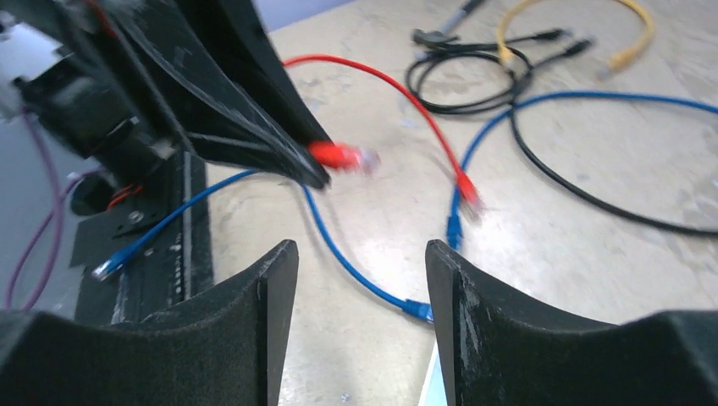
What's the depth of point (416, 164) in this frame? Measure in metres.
0.395 m
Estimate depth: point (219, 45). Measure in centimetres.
17.7 cm
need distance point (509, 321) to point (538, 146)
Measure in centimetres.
35.4 cm
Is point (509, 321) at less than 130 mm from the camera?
yes
